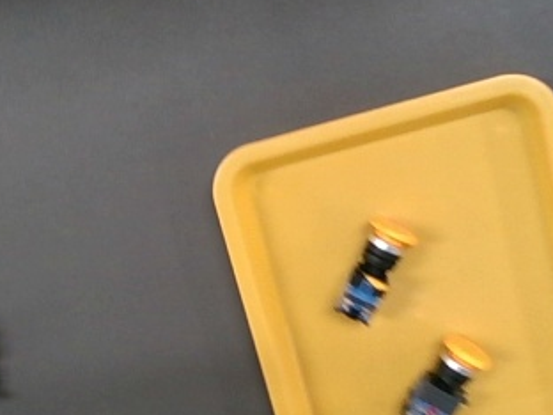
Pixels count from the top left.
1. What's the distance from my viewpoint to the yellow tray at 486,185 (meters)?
0.541m.
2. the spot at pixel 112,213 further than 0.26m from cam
Yes.
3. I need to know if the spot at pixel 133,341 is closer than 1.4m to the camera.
Yes.
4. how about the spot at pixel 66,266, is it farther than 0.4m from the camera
Yes.
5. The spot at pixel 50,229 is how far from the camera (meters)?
0.597m.
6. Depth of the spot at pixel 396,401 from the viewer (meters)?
0.572m.
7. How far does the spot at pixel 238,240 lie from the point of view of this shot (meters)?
0.547m.
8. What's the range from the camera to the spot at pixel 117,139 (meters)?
0.579m.
